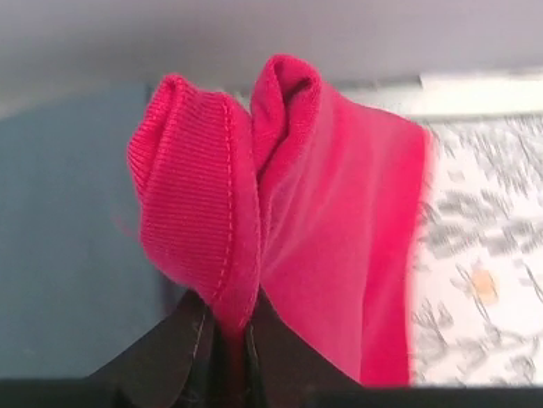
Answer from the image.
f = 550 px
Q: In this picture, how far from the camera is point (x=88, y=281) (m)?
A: Approximately 0.28 metres.
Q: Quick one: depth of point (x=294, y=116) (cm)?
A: Approximately 14 centimetres.
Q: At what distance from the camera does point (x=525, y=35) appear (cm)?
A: Approximately 30 centimetres.
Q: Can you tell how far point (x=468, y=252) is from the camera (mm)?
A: Approximately 311 millimetres.
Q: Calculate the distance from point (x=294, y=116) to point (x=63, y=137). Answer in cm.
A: Approximately 20 centimetres.
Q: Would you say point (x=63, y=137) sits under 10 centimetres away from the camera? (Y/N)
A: N.
